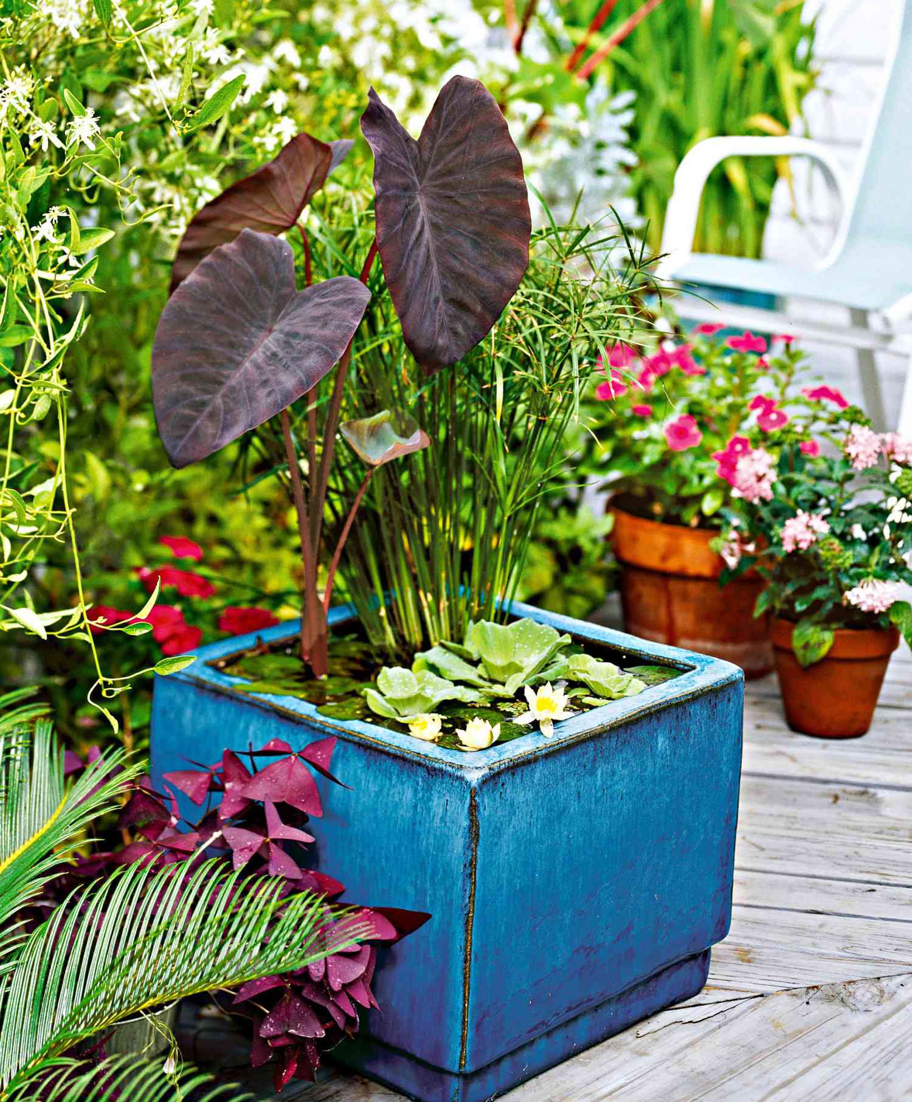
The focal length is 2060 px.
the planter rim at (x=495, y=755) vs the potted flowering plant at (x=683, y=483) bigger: The planter rim
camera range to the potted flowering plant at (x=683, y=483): 2.71 m
